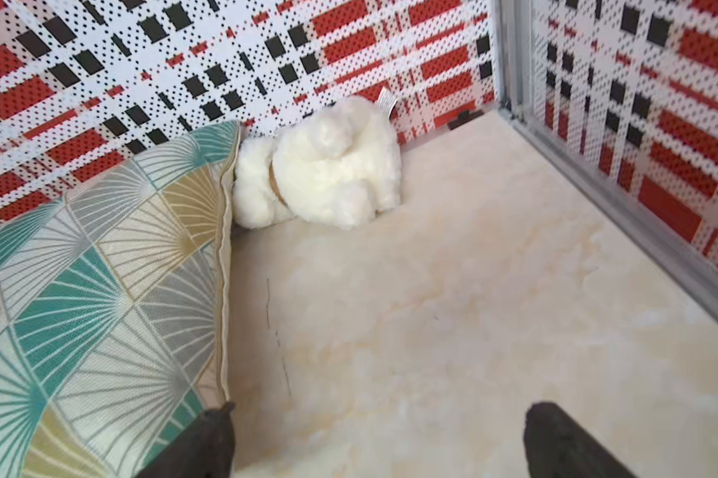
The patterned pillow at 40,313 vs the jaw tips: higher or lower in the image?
higher
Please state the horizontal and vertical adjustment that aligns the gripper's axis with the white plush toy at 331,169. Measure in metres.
left by 0.054 metres / down by 0.034 metres
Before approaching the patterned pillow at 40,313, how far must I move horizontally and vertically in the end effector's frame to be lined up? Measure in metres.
left by 0.246 metres / down by 0.077 metres
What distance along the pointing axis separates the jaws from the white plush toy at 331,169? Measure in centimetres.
32.9 centimetres
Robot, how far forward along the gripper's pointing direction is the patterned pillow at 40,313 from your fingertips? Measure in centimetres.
14.3 centimetres
